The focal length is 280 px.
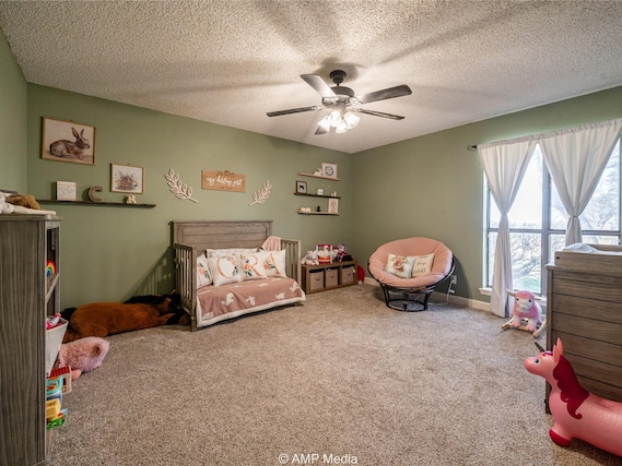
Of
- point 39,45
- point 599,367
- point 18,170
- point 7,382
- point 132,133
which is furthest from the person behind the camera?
point 132,133

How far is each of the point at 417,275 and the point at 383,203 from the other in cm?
154

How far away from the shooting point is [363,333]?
277cm

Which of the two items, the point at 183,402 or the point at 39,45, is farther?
the point at 39,45

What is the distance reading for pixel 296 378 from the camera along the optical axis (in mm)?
1980

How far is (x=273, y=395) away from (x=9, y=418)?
3.91 feet

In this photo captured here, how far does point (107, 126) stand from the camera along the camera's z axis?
3.12 metres

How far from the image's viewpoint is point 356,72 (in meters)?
2.43

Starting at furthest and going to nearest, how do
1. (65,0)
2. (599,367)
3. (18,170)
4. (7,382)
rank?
(18,170)
(65,0)
(599,367)
(7,382)

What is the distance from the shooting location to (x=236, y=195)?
4.04 meters

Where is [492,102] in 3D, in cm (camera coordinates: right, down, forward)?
(196, -141, 300)

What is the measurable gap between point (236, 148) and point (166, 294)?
6.94ft

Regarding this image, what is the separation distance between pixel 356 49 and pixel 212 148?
7.80ft

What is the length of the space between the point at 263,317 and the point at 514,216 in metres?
3.21

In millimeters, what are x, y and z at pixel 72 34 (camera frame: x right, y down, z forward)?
(-1647, -1379, 2006)

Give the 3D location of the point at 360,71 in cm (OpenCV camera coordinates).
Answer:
(43, -139, 241)

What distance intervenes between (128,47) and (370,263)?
3315 mm

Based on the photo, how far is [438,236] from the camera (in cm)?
402

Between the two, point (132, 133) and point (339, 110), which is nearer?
point (339, 110)

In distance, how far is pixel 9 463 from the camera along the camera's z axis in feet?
3.87

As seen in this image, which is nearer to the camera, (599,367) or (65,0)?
(599,367)

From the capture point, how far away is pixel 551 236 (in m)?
3.10

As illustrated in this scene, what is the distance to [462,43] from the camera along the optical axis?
6.59 ft
